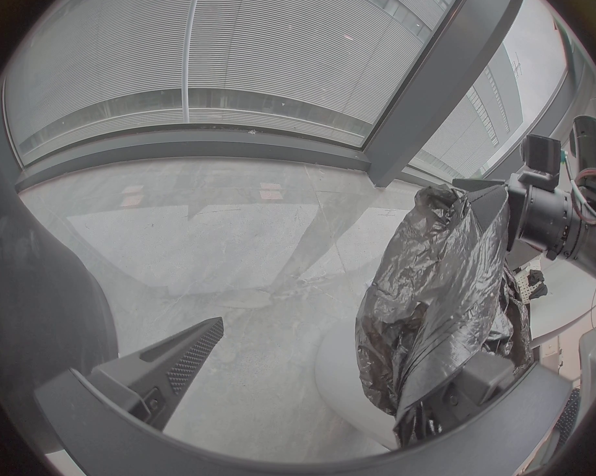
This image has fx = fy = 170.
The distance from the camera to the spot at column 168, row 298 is 21.1 centimetres.
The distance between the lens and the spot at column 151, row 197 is 27.3 centimetres.
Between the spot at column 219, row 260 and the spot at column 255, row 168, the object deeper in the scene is the spot at column 255, row 168.
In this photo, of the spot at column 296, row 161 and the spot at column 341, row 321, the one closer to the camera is the spot at column 341, row 321.
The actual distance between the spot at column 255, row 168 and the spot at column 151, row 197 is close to 24.1 centimetres.
